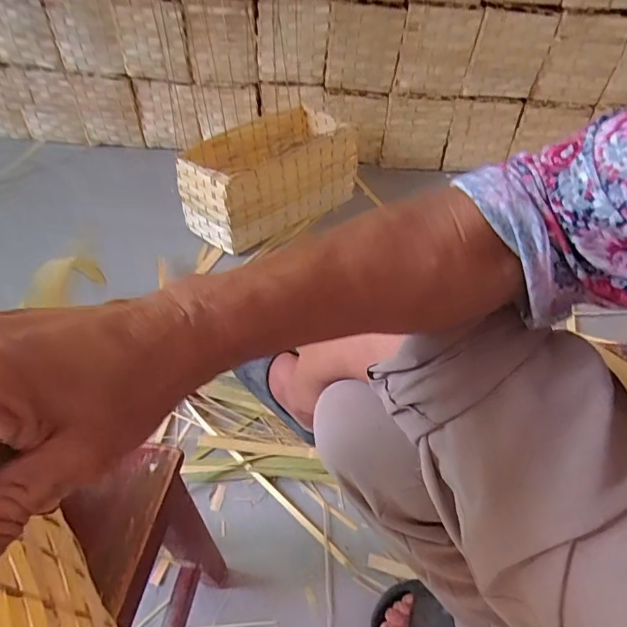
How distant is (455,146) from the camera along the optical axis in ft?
4.351

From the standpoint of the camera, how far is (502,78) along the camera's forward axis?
47.33 inches

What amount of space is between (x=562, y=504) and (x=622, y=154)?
0.179 m

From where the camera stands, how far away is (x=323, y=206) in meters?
1.273

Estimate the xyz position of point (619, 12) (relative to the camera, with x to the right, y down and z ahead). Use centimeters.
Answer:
(69.3, -68.1, 107.3)

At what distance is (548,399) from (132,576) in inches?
12.10

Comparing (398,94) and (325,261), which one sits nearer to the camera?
(325,261)

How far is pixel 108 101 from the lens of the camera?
5.115 feet

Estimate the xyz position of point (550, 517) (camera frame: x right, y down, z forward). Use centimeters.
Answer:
(12.7, 10.9, 25.3)

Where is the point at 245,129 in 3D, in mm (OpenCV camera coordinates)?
(-178, -481, 1230)

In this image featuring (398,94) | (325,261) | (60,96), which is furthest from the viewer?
(60,96)

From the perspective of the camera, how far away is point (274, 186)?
110.9cm

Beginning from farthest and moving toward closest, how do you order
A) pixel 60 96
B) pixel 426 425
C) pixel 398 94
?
pixel 60 96 > pixel 398 94 > pixel 426 425

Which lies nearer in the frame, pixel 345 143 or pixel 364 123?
pixel 345 143

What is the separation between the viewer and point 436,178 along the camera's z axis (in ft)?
4.601

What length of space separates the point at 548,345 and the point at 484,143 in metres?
1.182

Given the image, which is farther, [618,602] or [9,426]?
[618,602]

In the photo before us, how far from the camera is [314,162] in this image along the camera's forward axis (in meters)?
1.161

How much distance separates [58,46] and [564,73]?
1536mm

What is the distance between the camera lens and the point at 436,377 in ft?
0.963

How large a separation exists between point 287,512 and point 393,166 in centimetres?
101.6

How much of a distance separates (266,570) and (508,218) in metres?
0.635

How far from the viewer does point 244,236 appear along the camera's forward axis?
3.679ft
